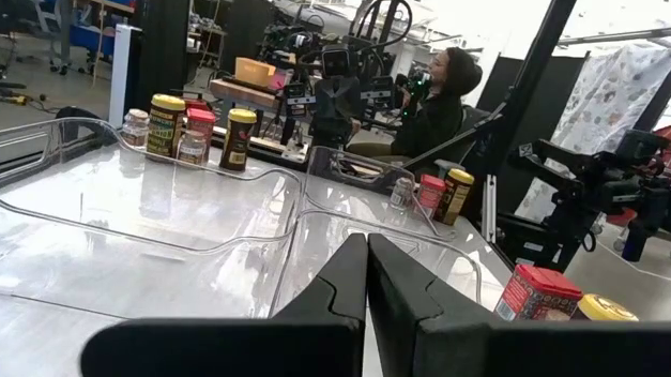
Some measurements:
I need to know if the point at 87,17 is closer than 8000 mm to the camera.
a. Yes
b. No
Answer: a.
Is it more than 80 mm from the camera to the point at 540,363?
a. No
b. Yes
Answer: a.
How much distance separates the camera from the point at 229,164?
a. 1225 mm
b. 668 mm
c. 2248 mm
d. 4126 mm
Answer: b.
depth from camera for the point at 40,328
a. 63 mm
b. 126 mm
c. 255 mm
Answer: c.
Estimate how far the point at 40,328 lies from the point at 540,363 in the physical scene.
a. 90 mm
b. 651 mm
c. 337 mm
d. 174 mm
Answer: c.
